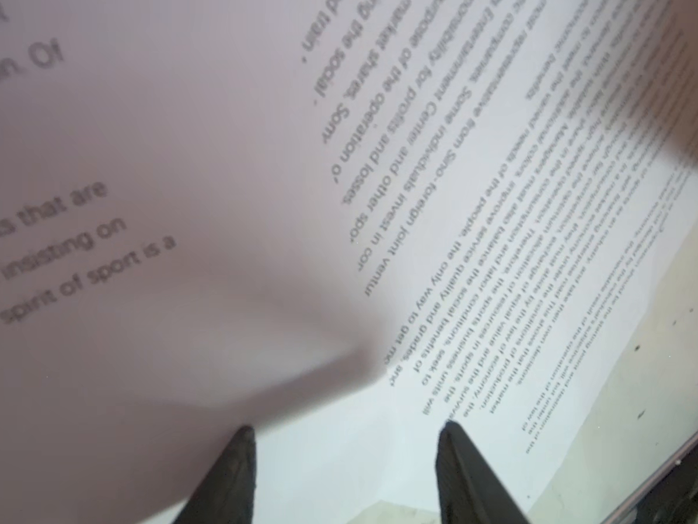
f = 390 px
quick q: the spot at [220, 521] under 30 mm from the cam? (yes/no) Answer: No.
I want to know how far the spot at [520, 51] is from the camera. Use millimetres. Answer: 94
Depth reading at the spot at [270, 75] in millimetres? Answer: 70
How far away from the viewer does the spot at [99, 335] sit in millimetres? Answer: 74
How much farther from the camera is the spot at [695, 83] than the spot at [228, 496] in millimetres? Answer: 58
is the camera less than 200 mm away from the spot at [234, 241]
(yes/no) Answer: Yes.
